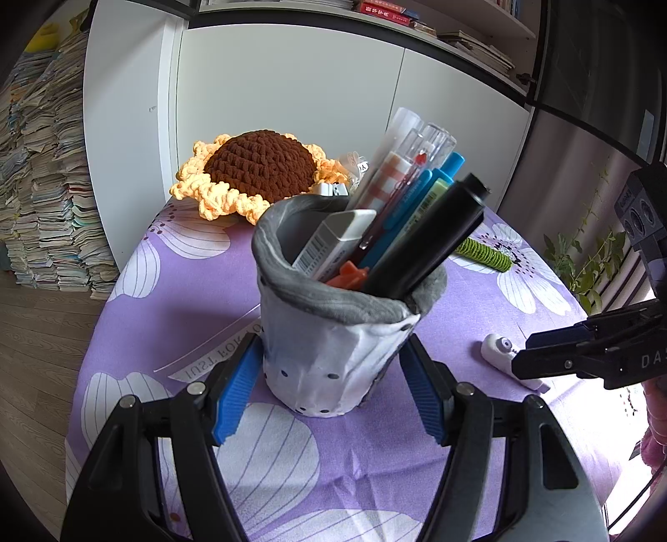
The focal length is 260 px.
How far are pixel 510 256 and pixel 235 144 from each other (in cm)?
39.8

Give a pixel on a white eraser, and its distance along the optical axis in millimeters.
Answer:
[334,242], 85 millimeters

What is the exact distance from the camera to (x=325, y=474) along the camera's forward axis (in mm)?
101

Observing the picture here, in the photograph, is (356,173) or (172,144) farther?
(172,144)

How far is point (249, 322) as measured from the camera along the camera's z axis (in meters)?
0.17

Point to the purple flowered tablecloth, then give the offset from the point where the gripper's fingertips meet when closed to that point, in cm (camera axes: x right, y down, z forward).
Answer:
(167,317), offset (-12.1, -0.2, 2.4)

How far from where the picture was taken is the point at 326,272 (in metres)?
0.09

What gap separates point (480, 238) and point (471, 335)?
20.2cm

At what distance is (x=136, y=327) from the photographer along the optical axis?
139mm

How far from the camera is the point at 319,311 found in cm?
6.6

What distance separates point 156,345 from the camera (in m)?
0.14

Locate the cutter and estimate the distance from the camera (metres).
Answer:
(496, 348), 0.165 metres

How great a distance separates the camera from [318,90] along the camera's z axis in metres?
0.47

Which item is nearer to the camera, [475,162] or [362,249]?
[362,249]

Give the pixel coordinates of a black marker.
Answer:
(434, 238)

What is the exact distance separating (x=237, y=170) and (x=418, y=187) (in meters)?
0.20

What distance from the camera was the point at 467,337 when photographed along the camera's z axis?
0.19m

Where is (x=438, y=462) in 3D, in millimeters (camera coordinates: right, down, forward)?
(60, 111, 109)

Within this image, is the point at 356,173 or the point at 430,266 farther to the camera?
the point at 356,173

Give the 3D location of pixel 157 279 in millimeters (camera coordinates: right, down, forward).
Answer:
(-150, 6, 178)

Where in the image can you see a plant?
(585,281)

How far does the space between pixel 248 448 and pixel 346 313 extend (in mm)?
101

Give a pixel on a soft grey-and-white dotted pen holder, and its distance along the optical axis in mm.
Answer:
[334,329], 69 mm
